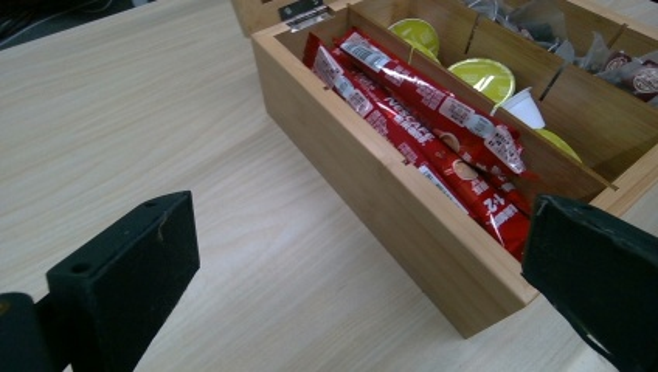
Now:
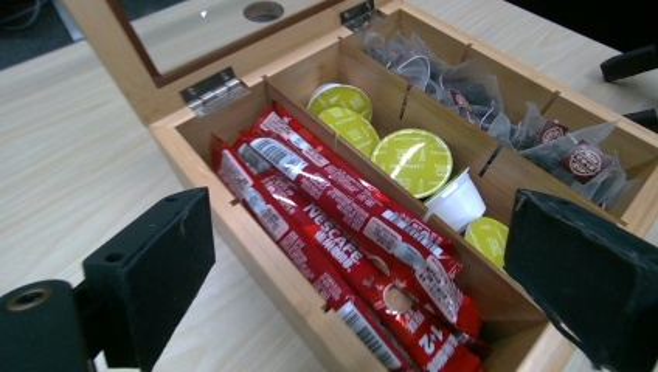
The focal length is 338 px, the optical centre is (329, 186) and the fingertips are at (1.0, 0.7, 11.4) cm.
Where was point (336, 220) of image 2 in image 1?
[413, 106]
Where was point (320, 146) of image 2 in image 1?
[396, 59]
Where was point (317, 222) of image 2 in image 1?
[396, 109]
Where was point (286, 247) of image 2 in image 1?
[370, 122]
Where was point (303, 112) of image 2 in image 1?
[383, 32]
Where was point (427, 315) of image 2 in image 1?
[491, 185]
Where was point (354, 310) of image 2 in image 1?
[428, 172]
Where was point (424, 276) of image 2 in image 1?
[493, 142]
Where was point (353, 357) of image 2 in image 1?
[431, 197]
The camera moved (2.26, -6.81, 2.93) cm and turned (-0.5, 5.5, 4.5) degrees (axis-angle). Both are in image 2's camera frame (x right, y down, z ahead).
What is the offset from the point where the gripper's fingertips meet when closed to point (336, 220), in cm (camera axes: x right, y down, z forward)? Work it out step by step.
In image 1: (413, 106)
Lens distortion: small
Corrected for the turn = (413, 106) rotated by (0.5, -5.5, -4.5) degrees = (373, 99)
Shift in y = 99 - 220 = -121 px
Pixels from centre = 99 - 186 = -87 px
Depth = (focal length * move down - pixels from centre * move ahead) / shift = (338 * (-6.81) - (-87) * 2.93) / (-121) = (-2301.78 - (-254.91)) / (-121) = -2046.87 / (-121) = 16.9 cm
Right of the camera = (x - centre x) * depth / focal length = (336 - 329) * 16.9 / 338 = 0.3 cm
Down from the camera = (y - centre y) * depth / focal length = (220 - 186) * 16.9 / 338 = 1.7 cm
From the fingertips = (right, down, depth) - fingertips = (0.3, 1.7, 16.9) - (1.0, 0.7, 11.4) = (-0.7, 1.0, 5.5) cm
Would the fingertips close on that exact spot? no
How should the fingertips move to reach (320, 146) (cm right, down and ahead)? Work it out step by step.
In image 1: (396, 59)
Lens distortion: small
Corrected for the turn = (396, 59) rotated by (0.5, -5.5, -4.5) degrees = (353, 54)
Shift in y = 54 - 146 = -92 px
Pixels from centre = 54 - 186 = -132 px
Depth = (focal length * move down - pixels from centre * move ahead) / shift = (338 * (-6.81) - (-132) * 2.93) / (-92) = (-2301.78 - (-386.76)) / (-92) = -1915.02 / (-92) = 20.8 cm
Right of the camera = (x - centre x) * depth / focal length = (320 - 329) * 20.8 / 338 = -0.6 cm
Down from the camera = (y - centre y) * depth / focal length = (146 - 186) * 20.8 / 338 = -2.5 cm
From the fingertips = (right, down, depth) - fingertips = (-0.6, -2.5, 20.8) - (1.0, 0.7, 11.4) = (-1.6, -3.2, 9.4) cm
Would the fingertips close on that exact spot? no
